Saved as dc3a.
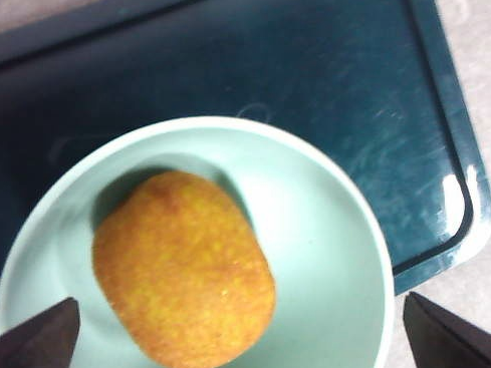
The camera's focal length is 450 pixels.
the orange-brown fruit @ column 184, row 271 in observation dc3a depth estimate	14.3 centimeters
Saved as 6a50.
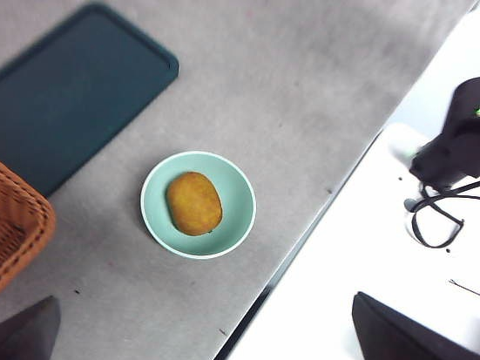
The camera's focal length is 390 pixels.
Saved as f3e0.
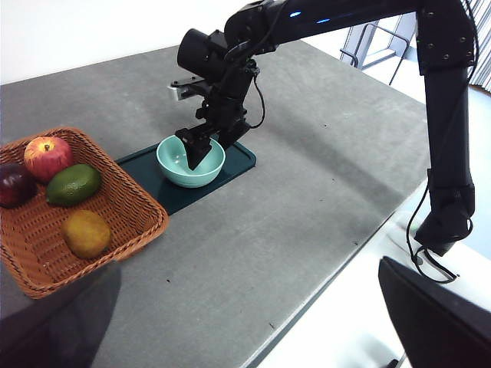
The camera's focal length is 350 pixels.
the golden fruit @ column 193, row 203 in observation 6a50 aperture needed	5.8 centimeters
